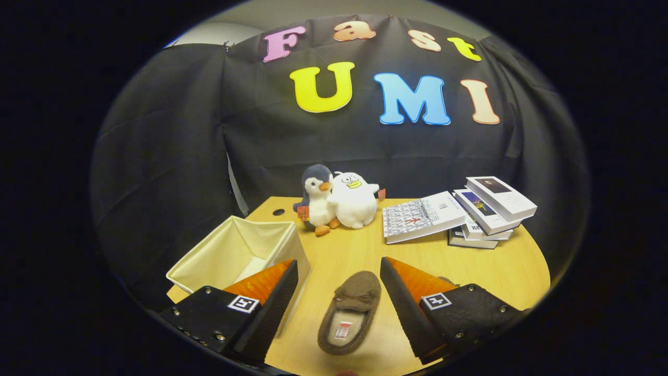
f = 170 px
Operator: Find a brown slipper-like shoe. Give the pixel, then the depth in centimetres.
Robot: (348, 312), 26.4 cm
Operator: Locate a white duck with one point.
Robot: (355, 201)
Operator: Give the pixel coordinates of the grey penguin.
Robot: (316, 201)
